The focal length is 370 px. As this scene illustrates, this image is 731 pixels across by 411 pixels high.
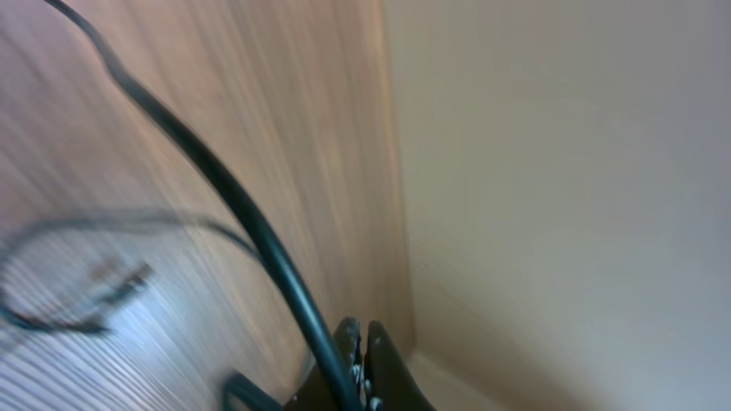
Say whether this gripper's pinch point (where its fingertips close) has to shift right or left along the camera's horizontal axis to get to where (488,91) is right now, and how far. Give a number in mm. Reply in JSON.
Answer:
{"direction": "right", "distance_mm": 166}

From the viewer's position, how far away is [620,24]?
0.370m

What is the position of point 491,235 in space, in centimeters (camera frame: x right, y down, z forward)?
(22.0, 5.1, 65.1)

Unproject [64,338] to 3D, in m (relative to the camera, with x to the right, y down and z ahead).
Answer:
(-0.285, 0.125, 0.347)

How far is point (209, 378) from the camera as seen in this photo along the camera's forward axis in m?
0.505

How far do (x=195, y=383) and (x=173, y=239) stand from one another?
218 millimetres

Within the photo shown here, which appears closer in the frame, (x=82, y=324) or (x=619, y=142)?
(x=82, y=324)

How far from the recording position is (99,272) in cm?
35.2

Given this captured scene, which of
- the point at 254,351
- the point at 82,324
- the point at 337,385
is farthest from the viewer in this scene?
the point at 254,351

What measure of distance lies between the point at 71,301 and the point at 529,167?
56.0 cm

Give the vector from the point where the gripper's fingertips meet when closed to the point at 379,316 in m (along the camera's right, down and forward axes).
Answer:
(0.032, 0.221, 0.761)

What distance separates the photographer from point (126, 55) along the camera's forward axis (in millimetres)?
314

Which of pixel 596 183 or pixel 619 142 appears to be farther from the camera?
pixel 596 183

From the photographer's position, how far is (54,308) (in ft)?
1.090

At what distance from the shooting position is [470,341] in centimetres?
89.0

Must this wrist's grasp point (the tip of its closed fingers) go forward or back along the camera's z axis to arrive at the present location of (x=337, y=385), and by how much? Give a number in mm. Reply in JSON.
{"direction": "back", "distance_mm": 34}

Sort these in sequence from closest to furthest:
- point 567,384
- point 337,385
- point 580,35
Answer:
point 337,385
point 580,35
point 567,384

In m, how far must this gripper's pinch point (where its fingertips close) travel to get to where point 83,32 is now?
0.339

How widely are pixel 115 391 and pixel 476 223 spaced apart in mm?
562

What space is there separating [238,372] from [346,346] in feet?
1.805

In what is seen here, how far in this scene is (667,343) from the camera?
21.76 inches

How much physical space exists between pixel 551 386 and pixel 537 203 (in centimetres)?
48.0

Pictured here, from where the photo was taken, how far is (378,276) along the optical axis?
789mm

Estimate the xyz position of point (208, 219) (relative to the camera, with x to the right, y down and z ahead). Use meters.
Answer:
(-0.183, 0.015, 0.427)

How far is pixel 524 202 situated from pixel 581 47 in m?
0.235

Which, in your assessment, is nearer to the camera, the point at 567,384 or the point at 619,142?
the point at 619,142

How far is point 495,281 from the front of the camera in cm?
71.2
